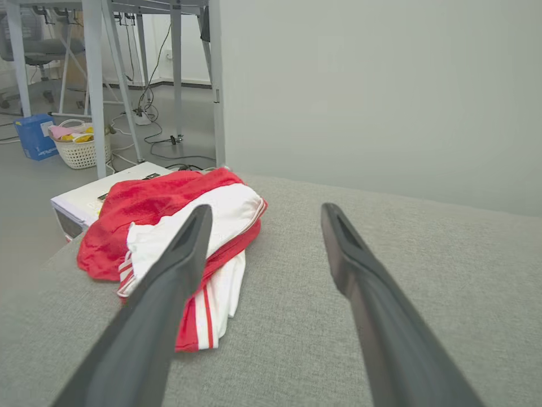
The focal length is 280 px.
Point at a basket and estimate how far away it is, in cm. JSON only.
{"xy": [75, 151], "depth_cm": 126.2}
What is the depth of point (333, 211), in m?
0.099
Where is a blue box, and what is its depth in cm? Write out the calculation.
Position in the image: (38, 144)
Endpoints: (31, 116), (44, 158)
Size in the image = √((44 − 31)² + (158 − 116)²) = 44 px
Actual size ≈ 21.4 cm
Depth = focal length × actual size / size in the image = 280 × 21.4 / 44 = 136.2 cm
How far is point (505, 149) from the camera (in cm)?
55.1
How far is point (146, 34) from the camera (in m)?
2.620
